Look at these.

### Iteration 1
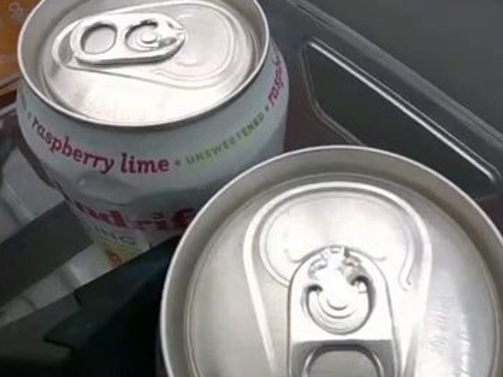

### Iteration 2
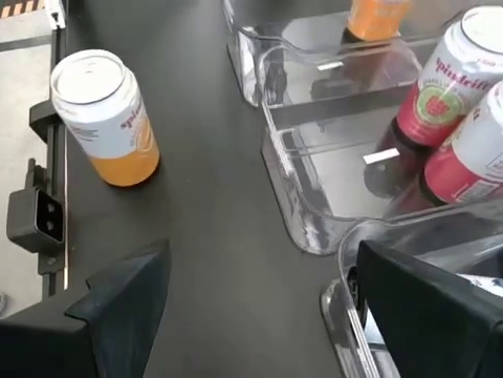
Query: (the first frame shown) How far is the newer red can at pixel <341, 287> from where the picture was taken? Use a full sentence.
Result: The z-distance from the camera to the newer red can at pixel <341, 287> is 0.078 m.
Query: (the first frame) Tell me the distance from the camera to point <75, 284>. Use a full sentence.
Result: The estimated depth of point <75, 284> from the camera is 0.205 m.
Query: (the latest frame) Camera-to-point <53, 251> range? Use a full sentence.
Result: The camera's distance to point <53, 251> comes out to 0.311 m.
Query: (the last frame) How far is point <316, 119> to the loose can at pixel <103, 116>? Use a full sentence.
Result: The distance of point <316, 119> from the loose can at pixel <103, 116> is about 0.240 m.
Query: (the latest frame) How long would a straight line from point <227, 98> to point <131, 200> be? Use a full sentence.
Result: Going straight from point <227, 98> to point <131, 200> covers 0.170 m.
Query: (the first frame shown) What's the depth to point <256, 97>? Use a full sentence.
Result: By my estimate, point <256, 97> is 0.100 m from the camera.
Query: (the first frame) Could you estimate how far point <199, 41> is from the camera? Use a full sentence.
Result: The camera depth at point <199, 41> is 0.106 m.
